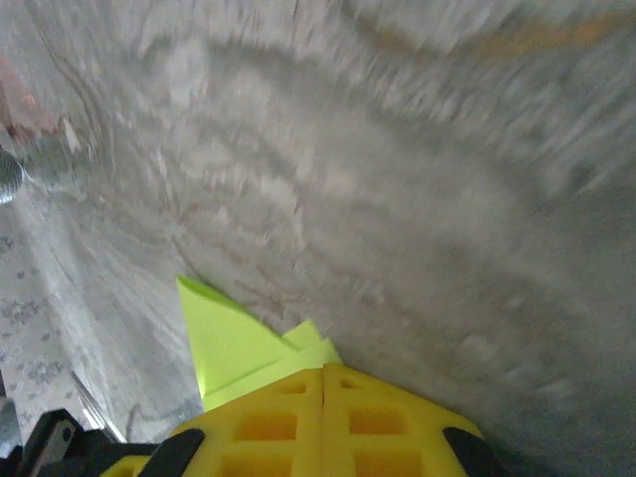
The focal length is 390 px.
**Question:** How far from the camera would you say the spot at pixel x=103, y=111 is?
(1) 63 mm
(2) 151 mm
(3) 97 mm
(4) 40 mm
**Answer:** 2

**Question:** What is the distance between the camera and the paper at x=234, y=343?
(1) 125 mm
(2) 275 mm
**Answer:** 1

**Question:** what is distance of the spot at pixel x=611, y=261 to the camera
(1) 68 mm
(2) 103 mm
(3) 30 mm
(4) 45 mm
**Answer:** 4

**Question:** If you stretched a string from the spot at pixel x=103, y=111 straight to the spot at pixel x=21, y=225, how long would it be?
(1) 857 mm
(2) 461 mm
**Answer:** 2

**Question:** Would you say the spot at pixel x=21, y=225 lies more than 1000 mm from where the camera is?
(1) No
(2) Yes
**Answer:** 1

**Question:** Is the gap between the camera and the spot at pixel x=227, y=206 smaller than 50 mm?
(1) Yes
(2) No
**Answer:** 2

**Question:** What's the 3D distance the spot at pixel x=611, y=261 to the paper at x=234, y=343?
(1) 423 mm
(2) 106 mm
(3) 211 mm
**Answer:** 2

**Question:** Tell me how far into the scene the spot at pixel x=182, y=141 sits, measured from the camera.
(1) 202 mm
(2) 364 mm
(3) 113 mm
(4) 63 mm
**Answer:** 3

